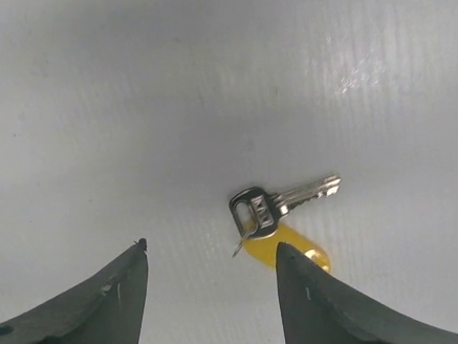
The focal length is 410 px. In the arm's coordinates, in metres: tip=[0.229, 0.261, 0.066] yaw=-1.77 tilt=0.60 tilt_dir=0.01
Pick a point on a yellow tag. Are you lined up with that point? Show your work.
Yellow tag: pixel (261, 249)
Spot straight below the gripper: (228, 208)
Error right in the picture ~ 0.017 m
Error up in the picture ~ -0.021 m
Picture right, in the arm's axes = (cos(yaw), sin(yaw)) = (cos(-1.77), sin(-1.77)) = (-0.198, -0.980)
Picture up, in the arm's axes = (-sin(yaw), cos(yaw)) = (0.980, -0.198)
Move = error right * picture right + error up * picture up = 0.017 * (-0.198, -0.980) + (-0.021) * (0.980, -0.198) = (-0.024, -0.013) m
Goal = tip + move = (0.229, 0.261) + (-0.024, -0.013) = (0.205, 0.248) m
Length of the move = sqrt((-0.024)**2 + (-0.013)**2) = 0.027 m
Lined up (within 0.02 m)? 0.027 >= 0.02, so no
